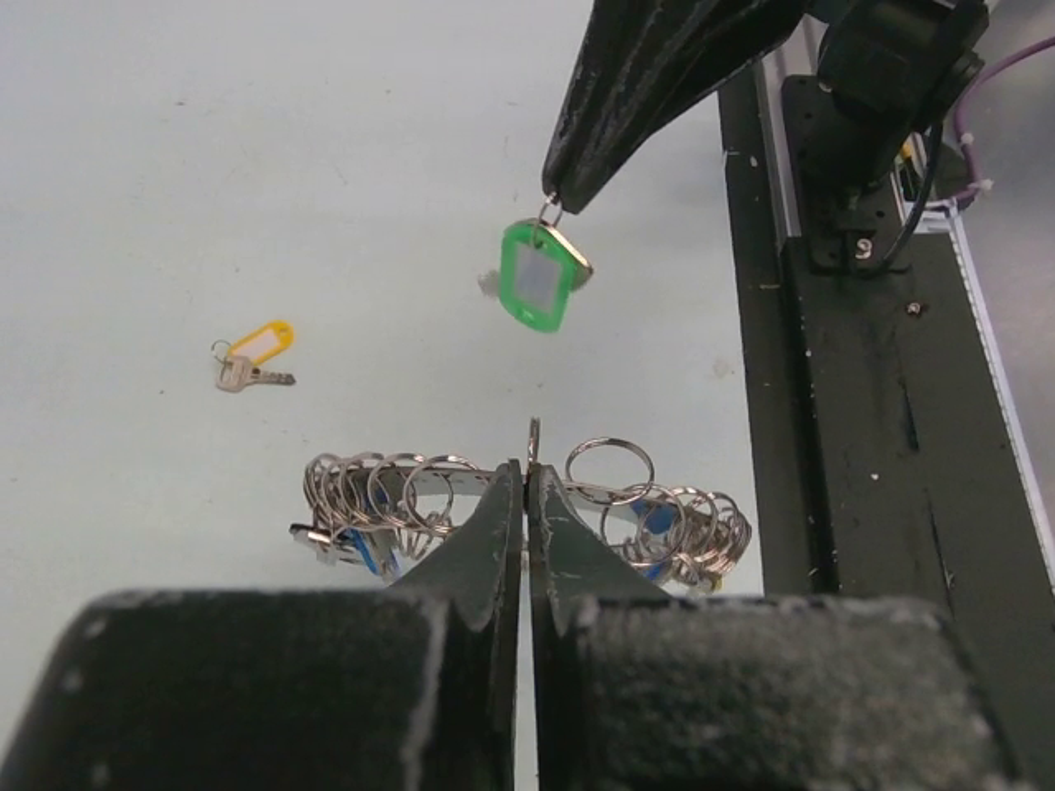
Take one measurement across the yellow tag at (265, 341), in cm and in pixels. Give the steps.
Actual size ~ 3.6 cm
Edges: (243, 355), (290, 328)
Size in the image = sqrt((290 - 243)**2 + (355 - 328)**2) = 54 px
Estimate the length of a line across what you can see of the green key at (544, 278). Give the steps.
Actual size ~ 2.2 cm
Edges: (501, 253), (569, 293)
Size in the image = sqrt((569 - 501)**2 + (293 - 253)**2) = 79 px
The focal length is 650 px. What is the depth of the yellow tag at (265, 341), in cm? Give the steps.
Distance from the camera = focal length * actual size / size in the image = 650 * 3.6 / 54 = 43.3 cm
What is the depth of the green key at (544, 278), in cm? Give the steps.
Distance from the camera = focal length * actual size / size in the image = 650 * 2.2 / 79 = 18.1 cm
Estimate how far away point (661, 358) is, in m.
0.438
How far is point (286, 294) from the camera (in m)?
0.465
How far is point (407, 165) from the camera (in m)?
0.517
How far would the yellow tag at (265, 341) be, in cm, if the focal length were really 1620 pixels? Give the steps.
Distance from the camera = focal length * actual size / size in the image = 1620 * 3.6 / 54 = 108.0 cm
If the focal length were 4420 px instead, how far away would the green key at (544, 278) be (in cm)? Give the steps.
Distance from the camera = focal length * actual size / size in the image = 4420 * 2.2 / 79 = 123.1 cm
